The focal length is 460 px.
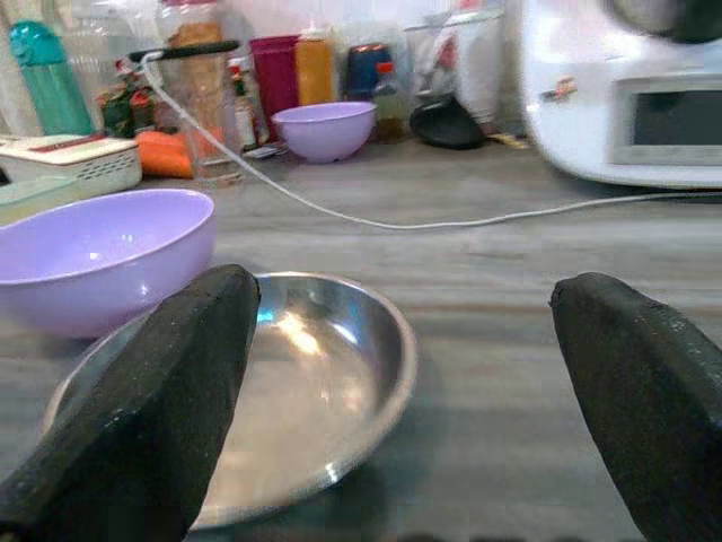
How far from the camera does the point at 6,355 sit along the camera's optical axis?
0.26 m

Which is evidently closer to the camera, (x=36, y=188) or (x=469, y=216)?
(x=469, y=216)

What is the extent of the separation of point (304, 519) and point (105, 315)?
156mm

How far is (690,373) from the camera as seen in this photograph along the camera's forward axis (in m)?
0.06

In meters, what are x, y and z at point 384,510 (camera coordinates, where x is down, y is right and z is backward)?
(0.083, 0.007, -0.153)

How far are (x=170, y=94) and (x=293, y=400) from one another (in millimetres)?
405

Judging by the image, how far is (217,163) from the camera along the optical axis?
0.55m

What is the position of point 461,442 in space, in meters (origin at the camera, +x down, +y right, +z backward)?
(0.069, 0.038, -0.175)

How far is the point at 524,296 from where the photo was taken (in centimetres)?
26.0

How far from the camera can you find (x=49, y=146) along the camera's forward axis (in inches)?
22.57

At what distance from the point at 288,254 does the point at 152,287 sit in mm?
116

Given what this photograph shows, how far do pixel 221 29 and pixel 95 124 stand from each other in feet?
0.82

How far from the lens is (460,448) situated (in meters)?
0.17

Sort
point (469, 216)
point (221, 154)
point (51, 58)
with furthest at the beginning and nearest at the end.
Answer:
1. point (51, 58)
2. point (221, 154)
3. point (469, 216)

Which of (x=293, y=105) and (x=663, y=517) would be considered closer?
(x=663, y=517)

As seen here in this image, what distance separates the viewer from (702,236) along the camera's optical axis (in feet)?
1.00

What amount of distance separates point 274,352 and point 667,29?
41.5 cm

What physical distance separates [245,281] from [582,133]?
38.9 centimetres

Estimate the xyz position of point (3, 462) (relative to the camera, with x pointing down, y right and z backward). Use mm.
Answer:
(82, -148, -188)

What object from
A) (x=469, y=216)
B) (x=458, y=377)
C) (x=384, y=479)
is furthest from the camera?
(x=469, y=216)

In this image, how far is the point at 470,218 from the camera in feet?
1.21

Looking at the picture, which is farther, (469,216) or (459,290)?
(469,216)

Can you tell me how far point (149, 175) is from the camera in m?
0.62
